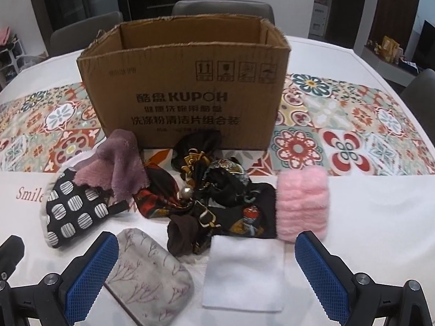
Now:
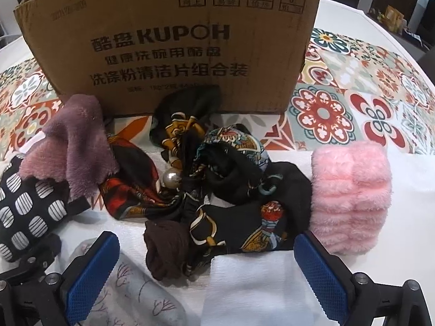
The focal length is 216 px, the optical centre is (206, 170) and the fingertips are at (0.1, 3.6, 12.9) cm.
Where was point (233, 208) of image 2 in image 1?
[226, 208]
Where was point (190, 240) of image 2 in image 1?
[199, 225]
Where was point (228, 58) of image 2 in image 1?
[226, 113]
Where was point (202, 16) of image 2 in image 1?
[210, 87]
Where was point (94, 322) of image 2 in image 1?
[125, 289]
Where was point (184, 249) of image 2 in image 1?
[195, 232]
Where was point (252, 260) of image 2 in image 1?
[238, 241]
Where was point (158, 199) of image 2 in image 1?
[178, 204]
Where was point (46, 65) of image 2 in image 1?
[98, 104]
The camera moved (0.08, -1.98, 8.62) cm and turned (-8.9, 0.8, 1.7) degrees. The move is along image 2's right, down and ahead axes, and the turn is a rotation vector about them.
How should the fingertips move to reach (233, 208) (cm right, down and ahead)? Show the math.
Same point in image 1: (226, 208)
Lens distortion: small
Corrected for the turn = (226, 208) rotated by (8.9, -0.8, -1.7) degrees = (223, 173)
Disparity in y = 173 - 208 = -35 px
Pixels from centre = 173 - 170 = 3 px
Depth = (focal length · move down - pixels from centre · move ahead) / disparity = (216 · (-1.98) - 3 · 8.62) / (-35) = (-427.68 - 25.86) / (-35) = -453.54 / (-35) = 13.0 cm
Right of the camera = (x - centre x) · depth / focal length = (233 - 206) · 13.0 / 216 = 1.6 cm
Down from the camera = (y - centre y) · depth / focal length = (208 - 170) · 13.0 / 216 = 2.3 cm
From the fingertips = (right, down, depth) - fingertips = (1.6, 2.3, 13.0) - (0.1, 3.6, 12.9) = (1.5, -1.3, 0.1) cm
Between the fingers? maybe
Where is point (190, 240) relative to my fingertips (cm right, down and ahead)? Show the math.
Same point in image 1: (199, 225)
Lens distortion: small
Corrected for the turn = (199, 225) rotated by (8.9, -0.8, -1.7) degrees = (197, 191)
Disparity in y = 191 - 240 = -49 px
Pixels from centre = 191 - 170 = 21 px
Depth = (focal length · move down - pixels from centre · move ahead) / disparity = (216 · (-1.98) - 21 · 8.62) / (-49) = (-427.68 - 181.02) / (-49) = -608.7 / (-49) = 12.4 cm
Right of the camera ≈ -1.0 cm
Down from the camera ≈ 4.2 cm
From the fingertips = (right, down, depth) - fingertips = (-1.0, 4.2, 12.4) - (0.1, 3.6, 12.9) = (-1.1, 0.6, -0.5) cm
Between the fingers? yes
